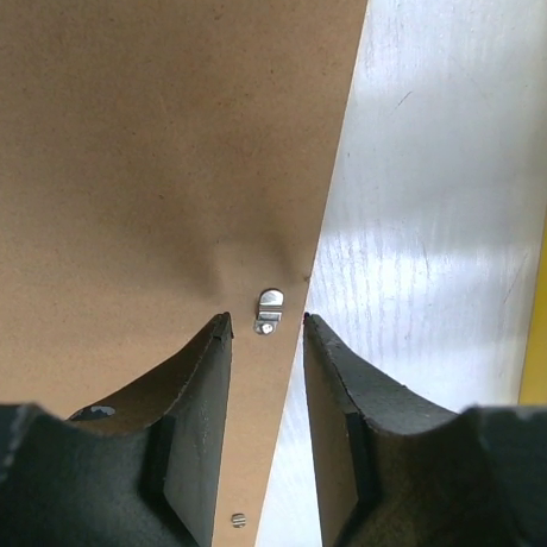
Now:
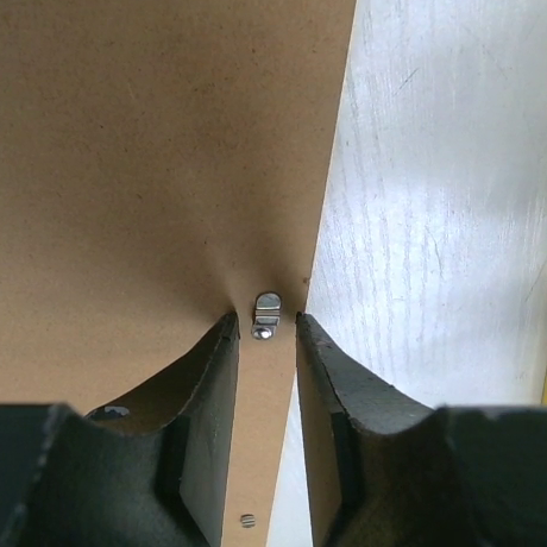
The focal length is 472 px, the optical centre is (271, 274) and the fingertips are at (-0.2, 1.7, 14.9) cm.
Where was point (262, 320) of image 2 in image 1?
[265, 316]
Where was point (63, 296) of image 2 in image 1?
[83, 289]
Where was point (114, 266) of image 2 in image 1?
[131, 262]
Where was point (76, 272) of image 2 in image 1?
[95, 267]
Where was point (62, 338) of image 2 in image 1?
[76, 330]
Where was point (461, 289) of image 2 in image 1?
[446, 290]
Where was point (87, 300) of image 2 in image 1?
[104, 293]
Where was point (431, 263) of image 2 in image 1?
[419, 265]
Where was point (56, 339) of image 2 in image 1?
[70, 331]
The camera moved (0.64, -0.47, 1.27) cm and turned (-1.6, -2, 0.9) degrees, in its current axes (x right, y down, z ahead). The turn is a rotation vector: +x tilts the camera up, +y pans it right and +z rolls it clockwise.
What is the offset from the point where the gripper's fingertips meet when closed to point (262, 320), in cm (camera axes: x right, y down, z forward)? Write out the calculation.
In image 1: (265, 316)
Lens distortion: small
Without the rotation = (265, 316) rotated by (1.6, 2, -0.9) degrees = (282, 303)
Parallax in x = 282 - 262 = 20 px
Pixels from centre = 282 - 271 = 11 px
Depth = (focal length * move right - pixels from centre * move ahead) / parallax = (472 * 0.64 - 11 * 1.27) / 20 = (302.08 - 13.97) / 20 = 288.11 / 20 = 14.4 cm
Right of the camera = (x - centre x) * depth / focal length = (262 - 271) * 14.4 / 472 = -0.3 cm
Down from the camera = (y - centre y) * depth / focal length = (320 - 274) * 14.4 / 472 = 1.4 cm
Offset = (right, down, depth) - fingertips = (-0.3, 1.4, 14.4) - (-0.2, 1.7, 14.9) = (-0.1, -0.3, -0.5) cm
Would the fingertips close on that exact spot? yes
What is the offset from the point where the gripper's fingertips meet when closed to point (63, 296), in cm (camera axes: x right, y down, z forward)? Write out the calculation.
In image 1: (83, 289)
Lens distortion: small
Without the rotation = (83, 289) rotated by (1.6, 2, -0.9) degrees = (102, 278)
Parallax in x = 102 - 63 = 39 px
Pixels from centre = 102 - 271 = -169 px
Depth = (focal length * move right - pixels from centre * move ahead) / parallax = (472 * 0.64 - (-169) * 1.27) / 39 = (302.08 - (-214.63)) / 39 = 516.71 / 39 = 13.2 cm
Right of the camera = (x - centre x) * depth / focal length = (63 - 271) * 13.2 / 472 = -5.8 cm
Down from the camera = (y - centre y) * depth / focal length = (296 - 274) * 13.2 / 472 = 0.6 cm
Offset = (right, down, depth) - fingertips = (-5.8, 0.6, 13.2) - (-0.2, 1.7, 14.9) = (-5.6, -1.1, -1.7) cm
Would the fingertips close on that exact spot? no
